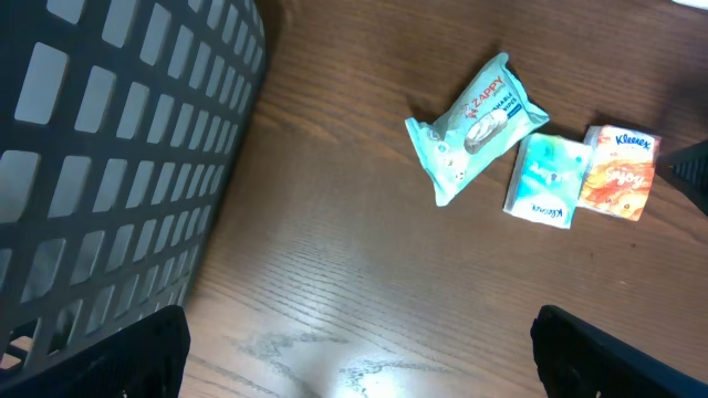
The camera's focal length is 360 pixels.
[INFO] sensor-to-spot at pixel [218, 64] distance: 228 millimetres.
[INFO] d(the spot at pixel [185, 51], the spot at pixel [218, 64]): 41 millimetres.
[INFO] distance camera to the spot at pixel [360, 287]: 348 millimetres.
